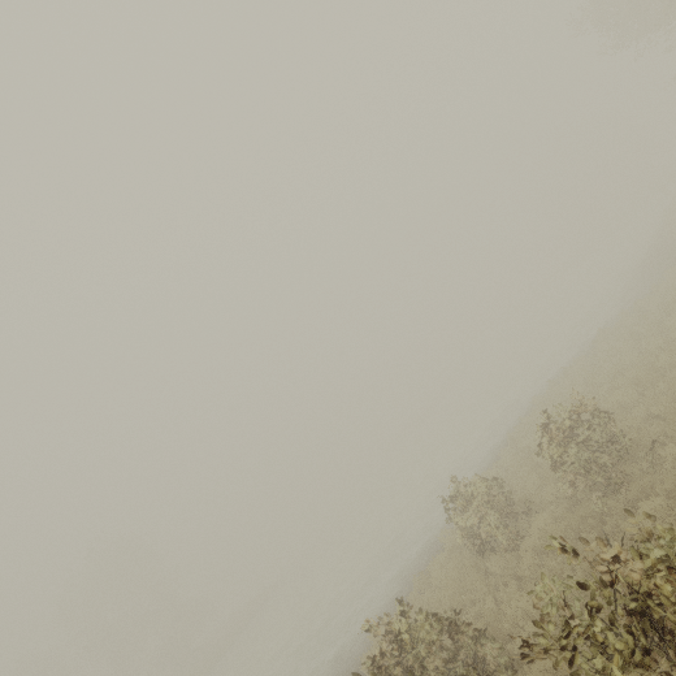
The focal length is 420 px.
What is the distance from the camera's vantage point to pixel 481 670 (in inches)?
276

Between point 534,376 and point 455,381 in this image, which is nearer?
point 534,376

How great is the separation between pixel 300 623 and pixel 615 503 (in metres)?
22.1

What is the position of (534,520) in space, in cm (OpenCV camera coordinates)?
(454, 421, 970)

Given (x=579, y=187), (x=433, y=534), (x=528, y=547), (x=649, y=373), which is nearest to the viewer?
(x=528, y=547)

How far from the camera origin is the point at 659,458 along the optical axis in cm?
856

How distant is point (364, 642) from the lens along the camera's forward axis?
46.1 feet

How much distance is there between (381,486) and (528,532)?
112ft

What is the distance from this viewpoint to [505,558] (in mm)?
9938

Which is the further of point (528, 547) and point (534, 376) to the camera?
point (534, 376)

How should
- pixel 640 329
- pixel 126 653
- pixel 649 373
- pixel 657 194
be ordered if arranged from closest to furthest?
pixel 649 373 < pixel 640 329 < pixel 126 653 < pixel 657 194

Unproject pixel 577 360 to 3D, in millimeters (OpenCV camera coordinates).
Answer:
(10541, 992, 18369)

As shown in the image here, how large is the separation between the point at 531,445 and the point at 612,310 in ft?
43.8

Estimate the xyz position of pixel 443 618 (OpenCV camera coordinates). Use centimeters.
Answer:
(173, 456, 688)

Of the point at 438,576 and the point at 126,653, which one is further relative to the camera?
the point at 126,653

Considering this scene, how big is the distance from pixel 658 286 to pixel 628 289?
7.48 meters
